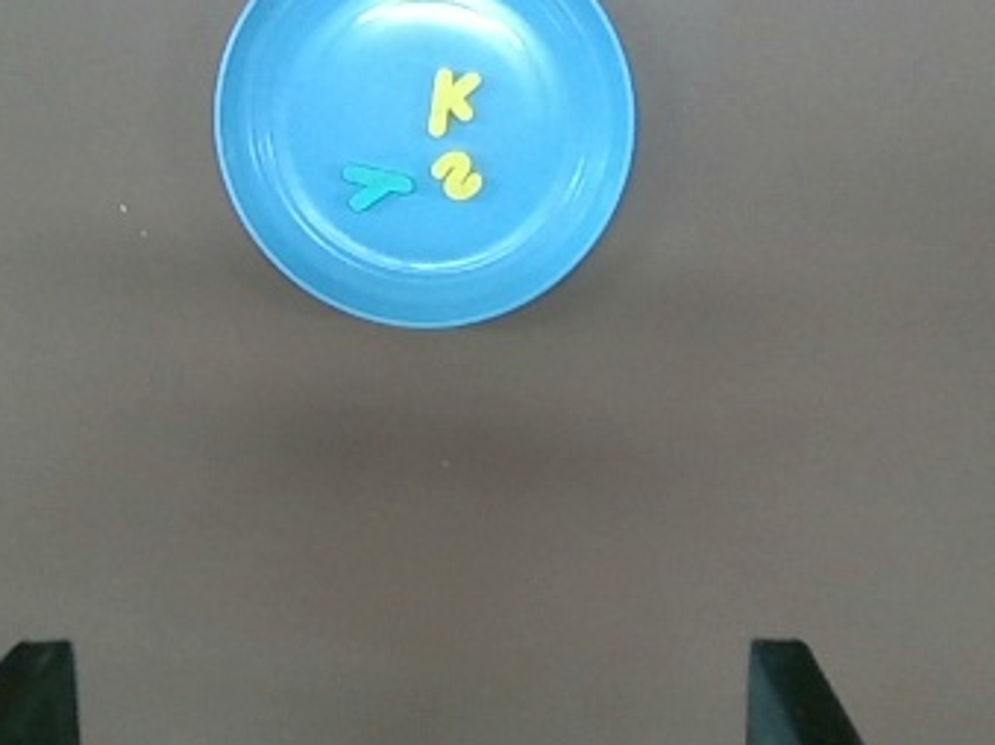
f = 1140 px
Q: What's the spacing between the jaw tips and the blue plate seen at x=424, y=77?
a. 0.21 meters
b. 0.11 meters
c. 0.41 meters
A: c.
